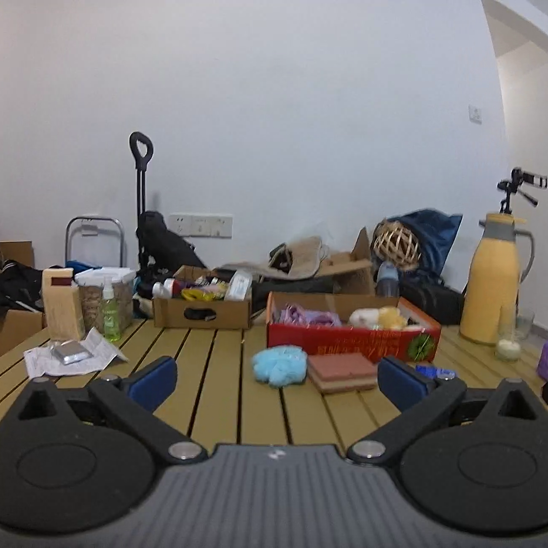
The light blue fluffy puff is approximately 83 millimetres in width.
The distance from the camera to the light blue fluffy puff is 463 millimetres.
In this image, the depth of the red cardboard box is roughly 525 millimetres.
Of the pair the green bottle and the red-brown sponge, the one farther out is the green bottle.
